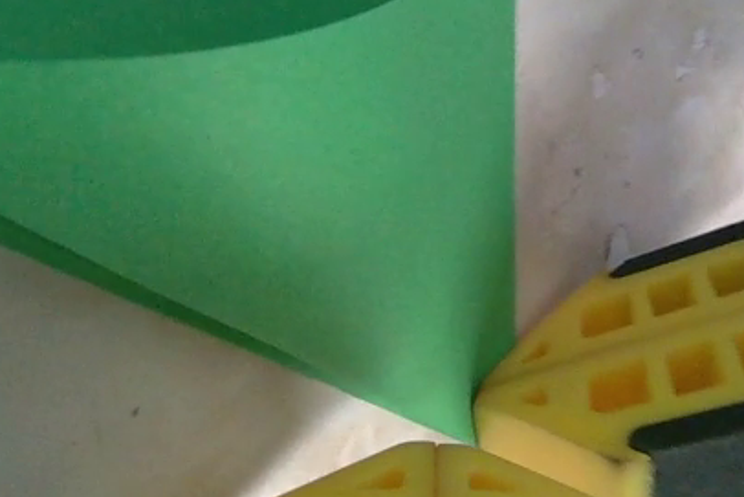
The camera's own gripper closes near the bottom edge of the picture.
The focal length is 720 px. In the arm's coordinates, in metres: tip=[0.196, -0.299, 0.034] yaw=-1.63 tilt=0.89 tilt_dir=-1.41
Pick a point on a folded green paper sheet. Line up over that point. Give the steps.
Folded green paper sheet: pixel (222, 140)
Spot straight below the gripper: (331, 427)
Offset right in the picture ≈ -0.017 m
Offset up in the picture ≈ 0.045 m
Picture right, in the arm's axes = (cos(yaw), sin(yaw)) = (cos(-1.63), sin(-1.63)) = (-0.059, -0.998)
Picture up, in the arm's axes = (-sin(yaw), cos(yaw)) = (0.998, -0.059)
Move = offset right × picture right + offset up × picture up = -0.017 × (-0.059, -0.998) + 0.045 × (0.998, -0.059) = (0.046, 0.014) m
Target = tip + move = (0.196, -0.299) + (0.046, 0.014) = (0.242, -0.285) m
Length of the move = √(0.046² + 0.014²) = 0.048 m
Lined up already (within 0.02 m)? 0.048 ≥ 0.02, so no
